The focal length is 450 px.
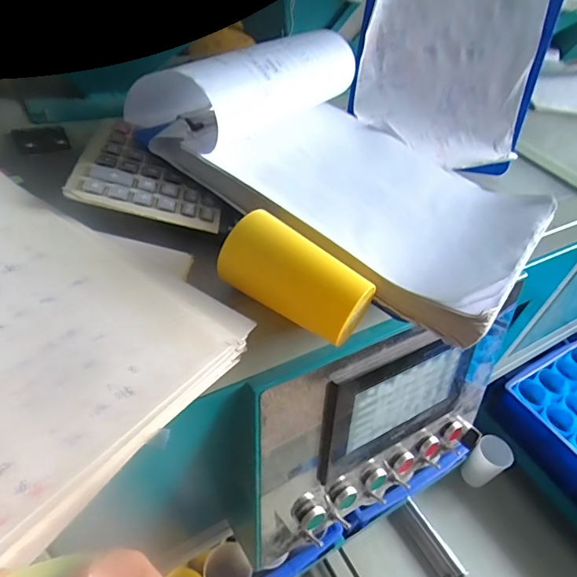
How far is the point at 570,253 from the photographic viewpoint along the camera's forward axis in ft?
2.09

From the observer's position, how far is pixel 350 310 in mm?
303

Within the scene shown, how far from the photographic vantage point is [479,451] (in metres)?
0.83

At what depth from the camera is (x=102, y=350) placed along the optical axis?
264 mm

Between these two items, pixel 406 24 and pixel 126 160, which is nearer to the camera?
pixel 126 160

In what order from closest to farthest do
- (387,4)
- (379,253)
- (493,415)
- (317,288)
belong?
1. (317,288)
2. (379,253)
3. (387,4)
4. (493,415)

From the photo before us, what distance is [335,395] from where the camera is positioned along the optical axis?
0.39 meters

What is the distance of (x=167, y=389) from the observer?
9.97 inches

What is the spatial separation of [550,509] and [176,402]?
34.01 inches

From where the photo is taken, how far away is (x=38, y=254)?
31.6 cm

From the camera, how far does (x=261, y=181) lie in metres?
0.39

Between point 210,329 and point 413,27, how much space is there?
17.15 inches

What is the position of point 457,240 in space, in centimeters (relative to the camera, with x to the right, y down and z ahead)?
(14.4, -4.1, 38.2)

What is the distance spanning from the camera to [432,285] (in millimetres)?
330

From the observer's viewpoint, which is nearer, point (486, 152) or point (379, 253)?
point (379, 253)

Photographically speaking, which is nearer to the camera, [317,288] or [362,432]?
[317,288]

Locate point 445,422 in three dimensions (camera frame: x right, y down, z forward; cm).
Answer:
(20.4, 17.4, 58.2)

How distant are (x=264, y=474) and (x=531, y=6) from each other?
59.4 cm

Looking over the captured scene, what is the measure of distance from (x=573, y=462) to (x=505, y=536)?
0.19 metres

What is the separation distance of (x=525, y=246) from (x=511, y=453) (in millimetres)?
615

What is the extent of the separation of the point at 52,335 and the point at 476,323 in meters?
0.27

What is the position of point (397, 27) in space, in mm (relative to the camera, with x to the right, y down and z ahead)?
(124, -297, 508)

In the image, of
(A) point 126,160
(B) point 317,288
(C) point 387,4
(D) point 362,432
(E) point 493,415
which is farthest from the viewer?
(E) point 493,415
